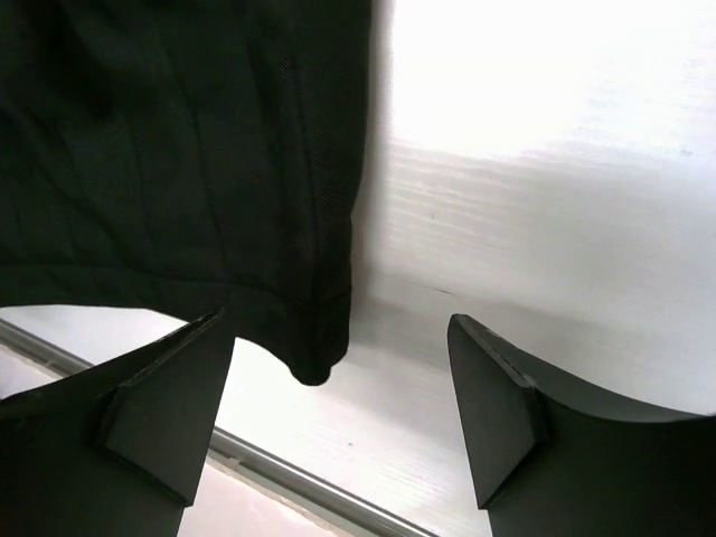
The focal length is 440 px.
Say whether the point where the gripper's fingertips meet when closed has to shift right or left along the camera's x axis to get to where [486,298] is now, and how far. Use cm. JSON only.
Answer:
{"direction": "right", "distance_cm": 6.1}

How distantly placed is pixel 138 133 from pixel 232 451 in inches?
8.68

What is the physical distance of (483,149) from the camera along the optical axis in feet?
0.54

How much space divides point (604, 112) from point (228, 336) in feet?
0.47

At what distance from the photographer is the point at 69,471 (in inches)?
2.60

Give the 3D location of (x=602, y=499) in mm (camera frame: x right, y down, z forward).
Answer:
(34, 31, 60)

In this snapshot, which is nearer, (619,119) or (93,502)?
(93,502)

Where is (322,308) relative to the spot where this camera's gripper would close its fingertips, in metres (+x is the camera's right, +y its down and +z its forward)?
(-0.009, -0.002, 0.044)

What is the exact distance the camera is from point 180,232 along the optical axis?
24.0cm

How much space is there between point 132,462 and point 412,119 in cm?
14.5

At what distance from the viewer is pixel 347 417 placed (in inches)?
9.84

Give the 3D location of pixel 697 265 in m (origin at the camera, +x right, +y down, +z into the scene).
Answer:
(0.117, -0.003, 0.149)

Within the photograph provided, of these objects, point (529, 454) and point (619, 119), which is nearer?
point (529, 454)

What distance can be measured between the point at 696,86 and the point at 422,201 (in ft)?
0.31

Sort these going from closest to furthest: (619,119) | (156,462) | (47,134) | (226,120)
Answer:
(156,462), (619,119), (226,120), (47,134)

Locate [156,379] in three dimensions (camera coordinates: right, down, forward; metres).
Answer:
(-0.043, 0.022, 0.093)

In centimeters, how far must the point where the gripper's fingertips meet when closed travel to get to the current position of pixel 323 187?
5.3

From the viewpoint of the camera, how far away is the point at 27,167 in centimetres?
27.9

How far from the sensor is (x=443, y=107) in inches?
6.42

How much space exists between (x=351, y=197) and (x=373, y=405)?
0.12 meters

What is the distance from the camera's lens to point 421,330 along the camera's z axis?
0.21 metres

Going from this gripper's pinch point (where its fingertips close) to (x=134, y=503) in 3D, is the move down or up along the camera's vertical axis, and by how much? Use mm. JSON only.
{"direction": "down", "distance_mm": 29}

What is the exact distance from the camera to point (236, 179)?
0.688 feet

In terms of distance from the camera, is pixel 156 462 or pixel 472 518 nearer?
pixel 156 462

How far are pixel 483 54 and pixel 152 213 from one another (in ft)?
0.62

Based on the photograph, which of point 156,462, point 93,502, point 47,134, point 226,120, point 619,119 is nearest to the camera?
point 93,502

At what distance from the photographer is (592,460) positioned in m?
0.06
